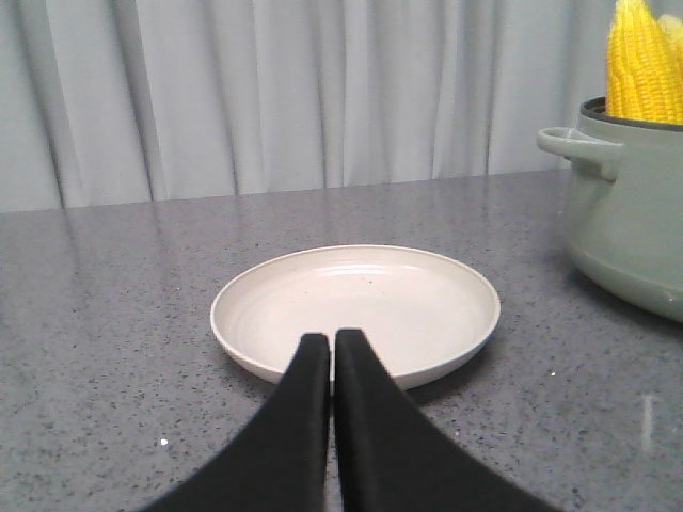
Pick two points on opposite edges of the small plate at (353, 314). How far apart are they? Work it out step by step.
True size ≈ 18.9 cm
Opposite edges: (212, 308), (496, 322)
Size in the image = √((496 − 212)² + (322 − 308)²) = 284 px
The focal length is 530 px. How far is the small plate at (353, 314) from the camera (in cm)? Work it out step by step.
Depth = focal length × true size / size in the image = 530 × 18.9 / 284 = 35.3 cm
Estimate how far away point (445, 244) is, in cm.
53.0
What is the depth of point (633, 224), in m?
0.344
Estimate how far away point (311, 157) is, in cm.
76.5
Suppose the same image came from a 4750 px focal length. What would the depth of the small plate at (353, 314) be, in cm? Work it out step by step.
Depth = focal length × true size / size in the image = 4750 × 18.9 / 284 = 316.1 cm
